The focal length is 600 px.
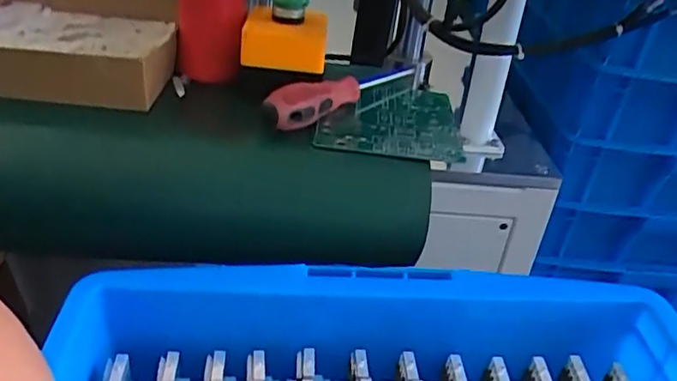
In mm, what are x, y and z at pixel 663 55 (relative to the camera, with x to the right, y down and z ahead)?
(445, -185, 820)

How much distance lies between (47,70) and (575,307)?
44.4 cm

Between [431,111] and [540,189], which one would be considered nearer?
[431,111]

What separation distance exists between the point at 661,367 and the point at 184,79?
1.478ft

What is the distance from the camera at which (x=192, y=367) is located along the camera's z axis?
0.43 meters

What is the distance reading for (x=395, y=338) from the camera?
431 millimetres

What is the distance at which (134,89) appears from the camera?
1.543 ft

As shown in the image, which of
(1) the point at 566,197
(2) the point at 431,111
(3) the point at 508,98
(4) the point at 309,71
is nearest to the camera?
(4) the point at 309,71

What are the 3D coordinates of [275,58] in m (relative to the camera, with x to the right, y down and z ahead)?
(-0.056, -0.118, 0.536)

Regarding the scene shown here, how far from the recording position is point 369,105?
588mm

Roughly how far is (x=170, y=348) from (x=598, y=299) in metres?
0.32

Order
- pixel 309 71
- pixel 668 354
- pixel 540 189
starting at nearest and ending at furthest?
pixel 668 354
pixel 309 71
pixel 540 189

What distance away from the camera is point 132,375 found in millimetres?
424

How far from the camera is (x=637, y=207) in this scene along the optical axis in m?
0.93

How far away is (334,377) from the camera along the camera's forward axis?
437mm

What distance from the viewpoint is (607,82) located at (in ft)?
2.84

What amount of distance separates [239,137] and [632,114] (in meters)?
0.68

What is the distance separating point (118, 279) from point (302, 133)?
7.08 inches

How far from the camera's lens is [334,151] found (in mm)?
474

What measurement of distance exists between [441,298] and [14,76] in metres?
0.38

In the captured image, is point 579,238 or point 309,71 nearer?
point 309,71

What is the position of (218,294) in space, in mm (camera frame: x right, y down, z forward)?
(-83, 72, 415)

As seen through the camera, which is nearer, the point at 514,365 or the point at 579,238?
the point at 514,365
